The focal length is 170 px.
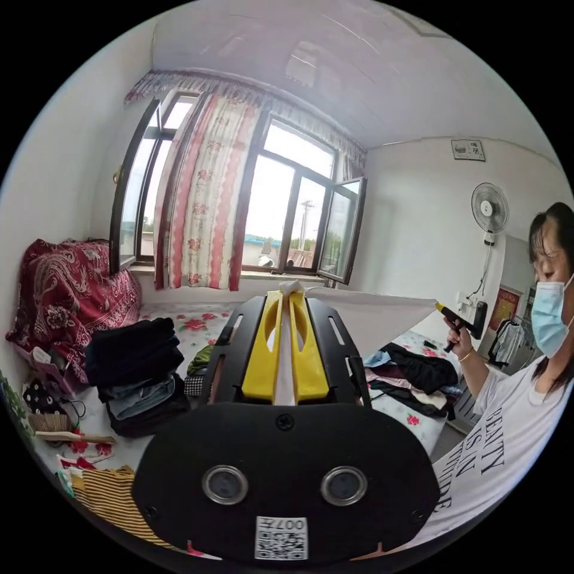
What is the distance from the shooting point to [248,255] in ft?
6.443

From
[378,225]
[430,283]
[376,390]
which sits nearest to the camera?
[376,390]

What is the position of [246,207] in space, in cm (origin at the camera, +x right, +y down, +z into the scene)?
(-42.2, -84.8, 154.3)

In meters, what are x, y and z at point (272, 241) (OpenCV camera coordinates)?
(-0.200, -0.648, 2.079)

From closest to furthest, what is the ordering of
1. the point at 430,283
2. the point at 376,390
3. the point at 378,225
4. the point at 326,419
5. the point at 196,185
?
1. the point at 326,419
2. the point at 376,390
3. the point at 196,185
4. the point at 430,283
5. the point at 378,225

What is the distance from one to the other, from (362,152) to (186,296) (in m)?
3.051

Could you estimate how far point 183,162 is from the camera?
107.3 cm

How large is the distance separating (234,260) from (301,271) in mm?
1035

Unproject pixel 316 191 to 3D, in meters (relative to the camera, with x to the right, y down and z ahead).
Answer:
(0.395, -1.431, 2.122)

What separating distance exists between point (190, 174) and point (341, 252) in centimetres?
205.5

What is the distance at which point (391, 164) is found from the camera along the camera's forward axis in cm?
163.9

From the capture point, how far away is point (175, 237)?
128.4cm

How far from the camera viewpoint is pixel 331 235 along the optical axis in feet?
7.680

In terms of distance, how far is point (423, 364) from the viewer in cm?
83.7

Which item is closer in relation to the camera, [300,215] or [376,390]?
[376,390]

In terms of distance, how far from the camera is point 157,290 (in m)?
1.373

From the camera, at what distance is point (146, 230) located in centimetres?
133.0

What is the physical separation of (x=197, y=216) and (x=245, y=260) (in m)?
0.777

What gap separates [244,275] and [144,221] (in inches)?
49.69

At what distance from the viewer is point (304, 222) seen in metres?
2.223

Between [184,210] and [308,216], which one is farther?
[308,216]

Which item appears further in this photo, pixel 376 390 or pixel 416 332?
pixel 416 332

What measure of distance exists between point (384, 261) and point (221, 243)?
6.381 ft
